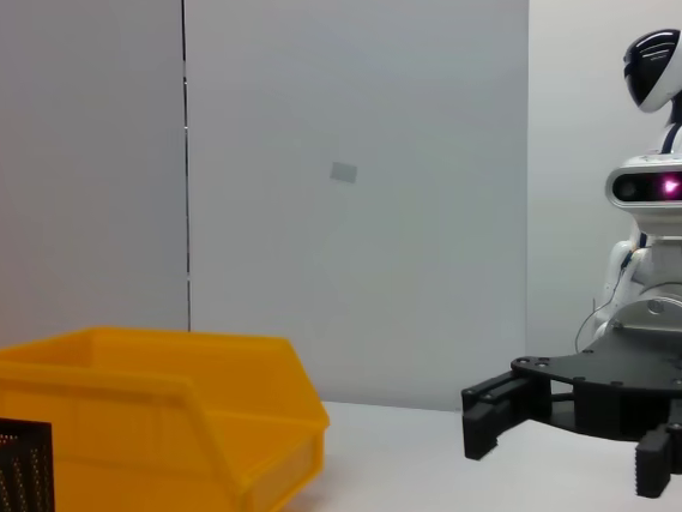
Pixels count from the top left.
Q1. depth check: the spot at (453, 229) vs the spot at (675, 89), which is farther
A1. spot at (675, 89)

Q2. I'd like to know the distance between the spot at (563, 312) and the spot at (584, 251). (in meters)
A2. 0.22

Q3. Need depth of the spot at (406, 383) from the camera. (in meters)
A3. 0.82

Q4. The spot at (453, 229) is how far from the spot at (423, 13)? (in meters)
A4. 0.24

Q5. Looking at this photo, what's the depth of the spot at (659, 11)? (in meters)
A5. 2.36

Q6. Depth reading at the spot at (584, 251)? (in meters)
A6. 2.45

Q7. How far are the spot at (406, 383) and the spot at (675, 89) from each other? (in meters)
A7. 1.46

